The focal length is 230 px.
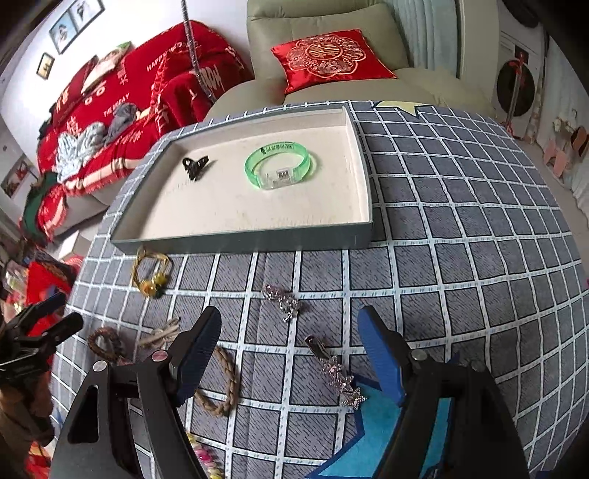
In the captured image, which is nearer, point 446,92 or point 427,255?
point 427,255

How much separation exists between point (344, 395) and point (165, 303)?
0.576 ft

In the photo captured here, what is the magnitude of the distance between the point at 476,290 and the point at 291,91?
2.633 ft

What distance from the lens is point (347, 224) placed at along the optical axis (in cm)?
15.2

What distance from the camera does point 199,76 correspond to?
60.9 cm

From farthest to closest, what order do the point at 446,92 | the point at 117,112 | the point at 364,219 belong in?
1. the point at 117,112
2. the point at 446,92
3. the point at 364,219

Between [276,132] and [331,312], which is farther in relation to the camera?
[276,132]

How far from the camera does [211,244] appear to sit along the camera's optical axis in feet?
0.629

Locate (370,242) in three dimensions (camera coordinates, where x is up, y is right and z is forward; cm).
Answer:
(0.8, 6.8, 18.1)

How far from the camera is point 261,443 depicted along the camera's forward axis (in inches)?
4.59

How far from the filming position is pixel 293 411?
4.99 inches

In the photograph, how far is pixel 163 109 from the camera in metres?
0.654

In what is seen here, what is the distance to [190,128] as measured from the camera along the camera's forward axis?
15.87 inches

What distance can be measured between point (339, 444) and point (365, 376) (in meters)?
0.053

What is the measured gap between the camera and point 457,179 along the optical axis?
195 millimetres

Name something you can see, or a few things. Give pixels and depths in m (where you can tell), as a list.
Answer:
- shallow tray (243,243): 0.187 m
- red cushion (328,55)
- green bangle (280,168)
- blue star mat (368,442)
- tablecloth (460,221): 0.170 m
- braided rope bracelet (225,383)

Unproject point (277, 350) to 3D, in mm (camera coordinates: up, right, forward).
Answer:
(-71, -8, 152)

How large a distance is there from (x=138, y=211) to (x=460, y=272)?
373 mm
